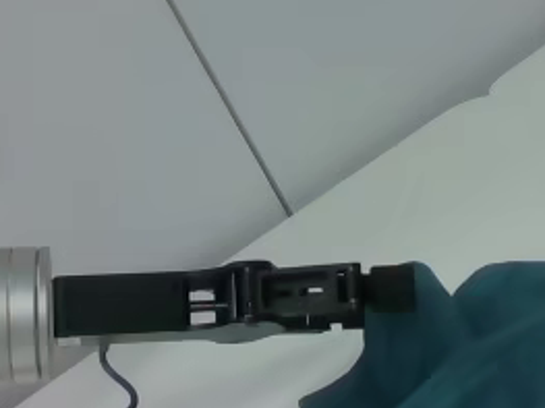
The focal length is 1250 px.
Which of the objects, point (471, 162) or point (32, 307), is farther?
point (471, 162)

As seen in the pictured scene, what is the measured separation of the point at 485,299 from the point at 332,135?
0.345m

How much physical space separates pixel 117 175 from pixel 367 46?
0.692 ft

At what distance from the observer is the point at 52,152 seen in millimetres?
863

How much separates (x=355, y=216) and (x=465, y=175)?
3.22 inches

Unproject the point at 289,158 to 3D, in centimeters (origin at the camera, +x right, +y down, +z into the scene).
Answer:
(1.2, -3.4, 92.6)

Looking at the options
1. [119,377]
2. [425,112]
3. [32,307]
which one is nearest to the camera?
[32,307]

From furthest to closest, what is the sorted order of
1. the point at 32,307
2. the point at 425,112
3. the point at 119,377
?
the point at 425,112 > the point at 119,377 > the point at 32,307

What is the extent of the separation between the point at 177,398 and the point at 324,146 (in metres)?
0.281

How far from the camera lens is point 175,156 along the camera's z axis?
2.942 ft

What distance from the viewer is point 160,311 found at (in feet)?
1.904

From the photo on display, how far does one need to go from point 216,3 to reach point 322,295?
35.6cm

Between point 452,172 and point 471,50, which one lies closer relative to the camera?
point 452,172

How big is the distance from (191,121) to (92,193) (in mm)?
87

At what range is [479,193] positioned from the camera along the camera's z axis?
2.435 ft

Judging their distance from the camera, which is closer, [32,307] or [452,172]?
[32,307]

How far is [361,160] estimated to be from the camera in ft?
3.084

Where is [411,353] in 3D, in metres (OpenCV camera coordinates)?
(0.065, 0.070, 0.591)

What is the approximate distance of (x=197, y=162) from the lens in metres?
0.904

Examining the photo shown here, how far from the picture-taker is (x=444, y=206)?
0.756 meters

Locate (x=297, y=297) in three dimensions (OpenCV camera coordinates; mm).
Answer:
(12, 44, 591)

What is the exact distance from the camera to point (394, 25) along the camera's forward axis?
3.076 ft

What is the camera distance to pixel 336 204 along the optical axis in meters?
0.871
